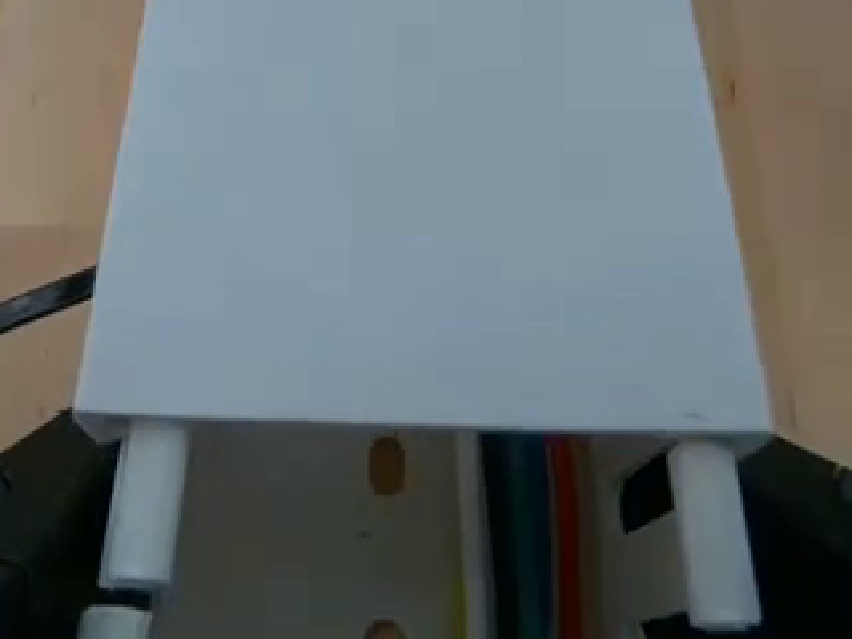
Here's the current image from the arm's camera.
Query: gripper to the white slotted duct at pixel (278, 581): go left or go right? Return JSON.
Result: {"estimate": "left"}
